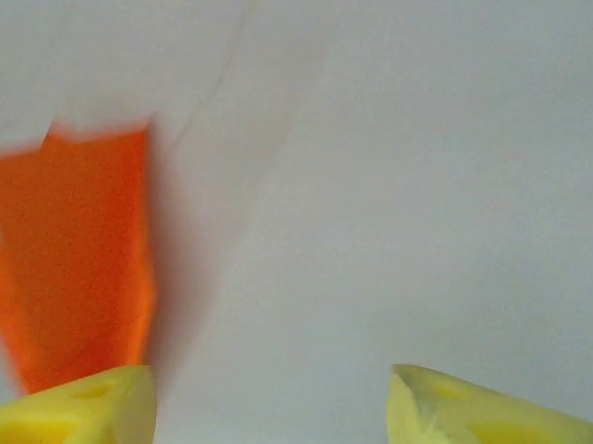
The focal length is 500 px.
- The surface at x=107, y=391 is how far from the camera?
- 78 mm
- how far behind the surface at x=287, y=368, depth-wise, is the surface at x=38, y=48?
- 75 mm
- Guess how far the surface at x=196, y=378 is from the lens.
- 232 mm
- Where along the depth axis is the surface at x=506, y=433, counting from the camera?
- 74 mm
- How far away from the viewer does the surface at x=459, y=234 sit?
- 198 mm
